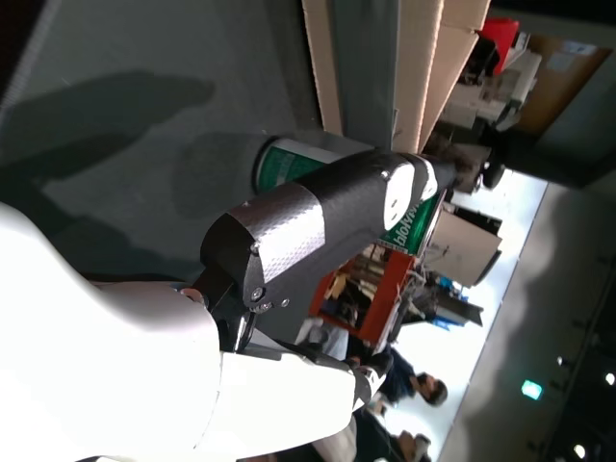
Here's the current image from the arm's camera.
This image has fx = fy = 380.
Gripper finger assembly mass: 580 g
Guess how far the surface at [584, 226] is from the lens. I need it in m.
4.54m

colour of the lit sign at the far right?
Green

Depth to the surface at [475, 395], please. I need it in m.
4.70m

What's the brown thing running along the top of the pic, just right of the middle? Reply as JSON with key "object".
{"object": "cardboard box"}

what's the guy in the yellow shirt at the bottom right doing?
His shirt is dark, not yellow.

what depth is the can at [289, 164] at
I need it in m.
0.27m

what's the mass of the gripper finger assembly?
The gripper finger assembly has a mass of 580 g.

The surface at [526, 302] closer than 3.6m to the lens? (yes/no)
no

